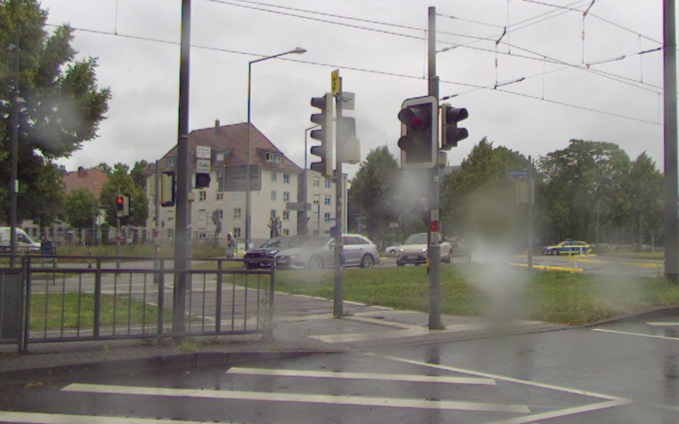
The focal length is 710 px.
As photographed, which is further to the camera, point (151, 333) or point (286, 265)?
point (286, 265)

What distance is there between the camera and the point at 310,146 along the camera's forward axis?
39.4 feet

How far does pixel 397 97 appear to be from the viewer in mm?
10063

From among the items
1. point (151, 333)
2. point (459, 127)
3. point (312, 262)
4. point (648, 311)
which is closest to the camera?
point (151, 333)

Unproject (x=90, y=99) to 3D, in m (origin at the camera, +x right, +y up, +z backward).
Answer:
(-10.24, 4.42, -28.68)

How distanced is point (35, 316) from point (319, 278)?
33.8 feet

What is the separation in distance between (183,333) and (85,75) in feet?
83.1

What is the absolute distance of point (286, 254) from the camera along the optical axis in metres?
25.7

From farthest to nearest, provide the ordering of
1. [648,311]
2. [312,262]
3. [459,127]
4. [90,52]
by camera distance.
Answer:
[90,52], [312,262], [648,311], [459,127]

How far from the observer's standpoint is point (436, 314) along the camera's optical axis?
11.5m

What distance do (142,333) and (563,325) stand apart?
5.87 metres

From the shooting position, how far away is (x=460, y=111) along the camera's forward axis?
9942 mm

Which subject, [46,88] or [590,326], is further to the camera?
[46,88]

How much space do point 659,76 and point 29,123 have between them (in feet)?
77.8

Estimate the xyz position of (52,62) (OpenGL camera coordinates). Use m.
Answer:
(-12.13, 6.04, -29.47)

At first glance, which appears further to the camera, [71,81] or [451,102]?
[71,81]

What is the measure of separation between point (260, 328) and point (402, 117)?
3.57 meters

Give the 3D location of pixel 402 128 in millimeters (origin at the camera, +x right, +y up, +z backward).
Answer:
(890, 1150, -10187)

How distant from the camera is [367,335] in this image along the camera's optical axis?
903cm

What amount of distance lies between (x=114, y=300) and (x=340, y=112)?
5436mm

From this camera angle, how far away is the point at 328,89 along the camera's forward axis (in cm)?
1239

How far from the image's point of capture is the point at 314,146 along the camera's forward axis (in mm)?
11993

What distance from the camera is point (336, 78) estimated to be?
1235 cm
